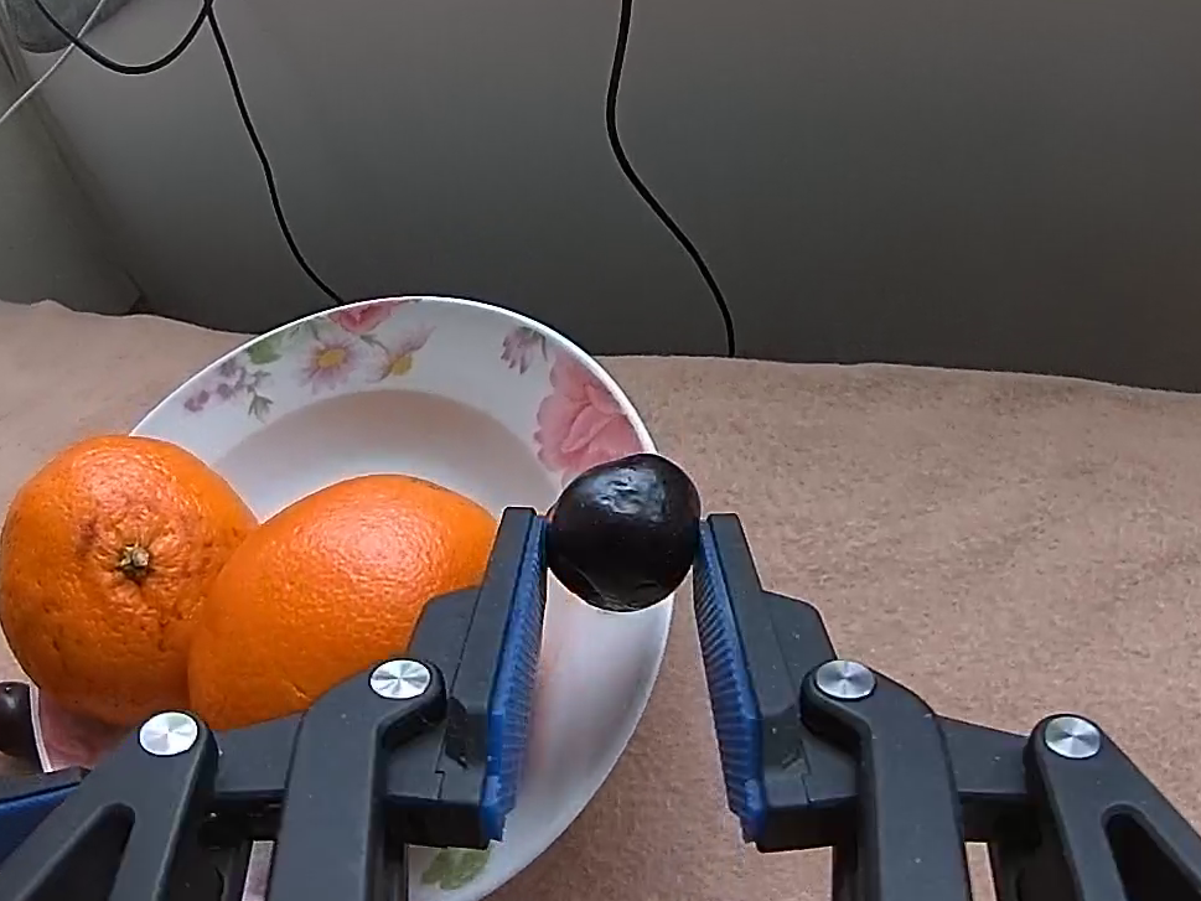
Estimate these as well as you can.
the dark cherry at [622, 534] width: 0.9in
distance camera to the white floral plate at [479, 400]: 8.0in
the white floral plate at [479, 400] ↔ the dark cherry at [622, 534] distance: 4.0in
